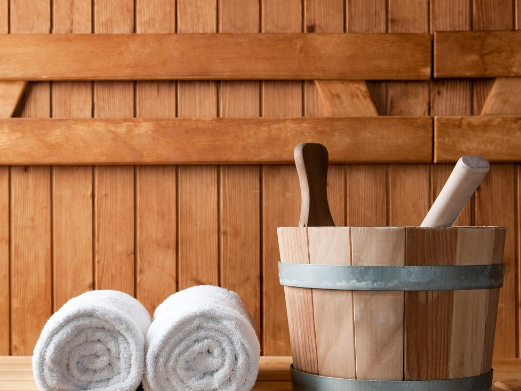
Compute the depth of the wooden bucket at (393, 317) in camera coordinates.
roughly 90.6 centimetres
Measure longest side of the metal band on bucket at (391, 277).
roughly 24.4 centimetres
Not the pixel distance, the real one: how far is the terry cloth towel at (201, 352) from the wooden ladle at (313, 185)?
roughly 26.6 centimetres
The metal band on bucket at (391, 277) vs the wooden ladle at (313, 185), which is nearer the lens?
the metal band on bucket
